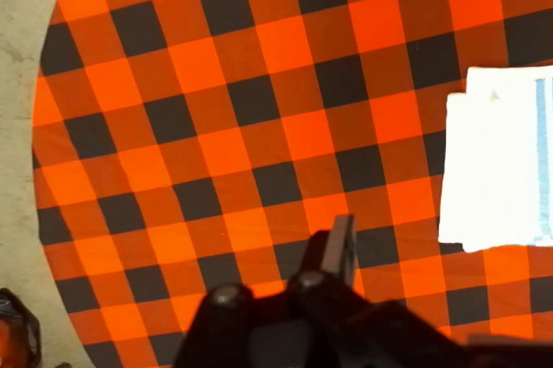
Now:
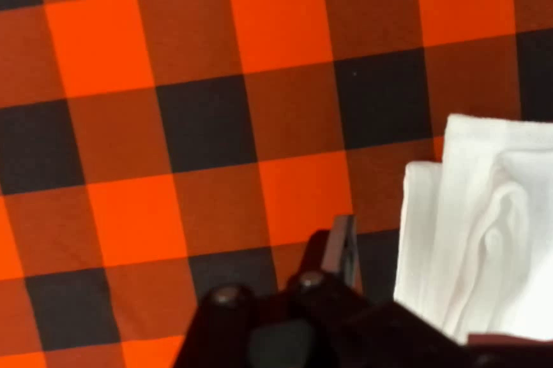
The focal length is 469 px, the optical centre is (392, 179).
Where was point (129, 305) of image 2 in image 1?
[306, 180]
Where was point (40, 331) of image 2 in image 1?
[261, 197]
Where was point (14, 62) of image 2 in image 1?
[241, 57]
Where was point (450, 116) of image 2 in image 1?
[469, 68]
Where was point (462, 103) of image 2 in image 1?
[476, 60]
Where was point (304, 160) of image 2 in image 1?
[393, 97]
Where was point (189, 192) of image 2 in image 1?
[334, 118]
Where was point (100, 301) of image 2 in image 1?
[291, 179]
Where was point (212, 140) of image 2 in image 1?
[344, 90]
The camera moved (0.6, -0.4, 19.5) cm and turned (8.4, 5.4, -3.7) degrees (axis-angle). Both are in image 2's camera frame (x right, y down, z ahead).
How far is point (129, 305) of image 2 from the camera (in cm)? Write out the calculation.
Same point in image 1: (306, 180)
Lens distortion: small
Corrected for the turn = (306, 180) rotated by (-8.4, -5.4, 3.7) degrees = (256, 243)
Parallax in x = 256 − 129 = 127 px
Pixels from centre = 256 − 392 = -136 px
Depth = (focal length × move right − pixels from centre × move ahead) / parallax = (469 × 0.6 − (-136) × 19.5) / 127 = (281.4 − (-2652)) / 127 = 2933.4 / 127 = 23.1 cm
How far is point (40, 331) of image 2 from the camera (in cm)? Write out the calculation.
Same point in image 1: (261, 197)
Lens distortion: small
Corrected for the turn = (261, 197) rotated by (-8.4, -5.4, 3.7) degrees = (206, 258)
Parallax in x = 206 − 40 = 166 px
Pixels from centre = 206 − 392 = -186 px
Depth = (focal length × move right − pixels from centre × move ahead) / parallax = (469 × 0.6 − (-186) × 19.5) / 166 = (281.4 − (-3627)) / 166 = 3908.4 / 166 = 23.5 cm
